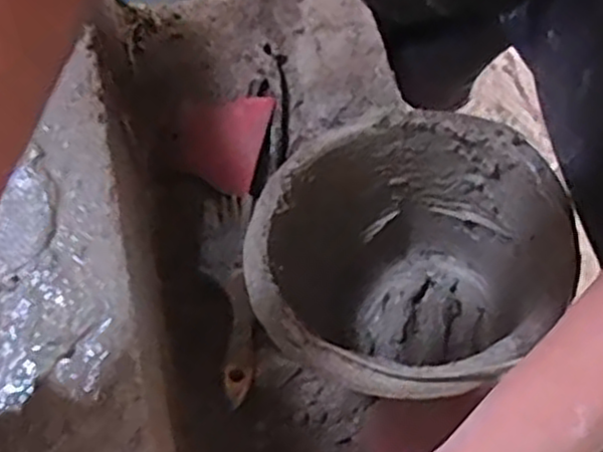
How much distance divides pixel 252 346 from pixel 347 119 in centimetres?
28.5

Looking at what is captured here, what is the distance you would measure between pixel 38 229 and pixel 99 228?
1.64 inches

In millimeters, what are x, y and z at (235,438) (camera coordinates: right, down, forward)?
(-59, 191, 689)

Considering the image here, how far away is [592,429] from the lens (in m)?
0.390

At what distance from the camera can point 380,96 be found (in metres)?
0.865

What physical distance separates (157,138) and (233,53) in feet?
0.484

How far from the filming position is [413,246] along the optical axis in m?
0.765

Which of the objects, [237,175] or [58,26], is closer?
[58,26]

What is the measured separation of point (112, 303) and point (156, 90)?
0.393 m

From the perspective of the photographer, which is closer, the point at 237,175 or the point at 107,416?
the point at 107,416

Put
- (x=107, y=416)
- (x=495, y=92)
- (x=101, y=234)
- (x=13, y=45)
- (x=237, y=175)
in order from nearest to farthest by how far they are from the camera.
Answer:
(x=13, y=45)
(x=107, y=416)
(x=101, y=234)
(x=237, y=175)
(x=495, y=92)

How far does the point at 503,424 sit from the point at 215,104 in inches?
21.77

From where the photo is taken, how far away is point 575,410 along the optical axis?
1.275 feet

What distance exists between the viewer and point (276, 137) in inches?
32.53

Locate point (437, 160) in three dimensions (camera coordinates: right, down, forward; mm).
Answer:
(122, -59, 676)

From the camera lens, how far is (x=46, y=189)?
21.98 inches

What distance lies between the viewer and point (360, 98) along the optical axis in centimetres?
86.1

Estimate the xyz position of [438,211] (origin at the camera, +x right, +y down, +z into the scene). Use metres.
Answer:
(0.130, -0.014, 0.716)

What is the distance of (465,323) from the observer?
2.315ft

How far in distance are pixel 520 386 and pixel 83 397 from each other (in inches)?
10.78

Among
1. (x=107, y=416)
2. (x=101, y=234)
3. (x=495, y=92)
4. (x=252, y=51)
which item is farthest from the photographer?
(x=495, y=92)

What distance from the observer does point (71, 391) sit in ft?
1.637

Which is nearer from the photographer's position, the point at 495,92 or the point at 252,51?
the point at 252,51
